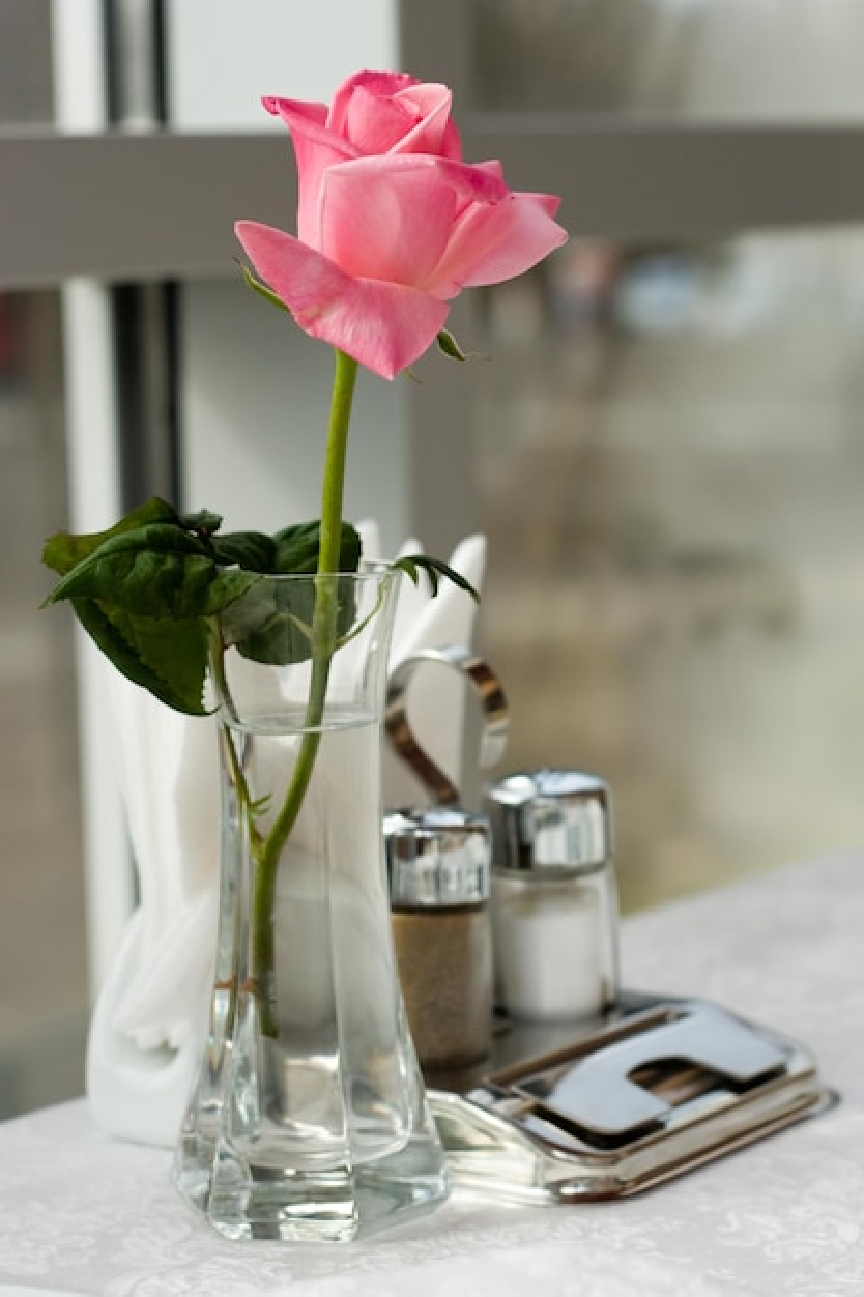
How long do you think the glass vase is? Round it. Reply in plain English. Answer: Somewhere around 8 inches.
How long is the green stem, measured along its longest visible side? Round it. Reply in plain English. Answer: I'd put the green stem at 8 inches.
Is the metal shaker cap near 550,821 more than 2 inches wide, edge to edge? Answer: no
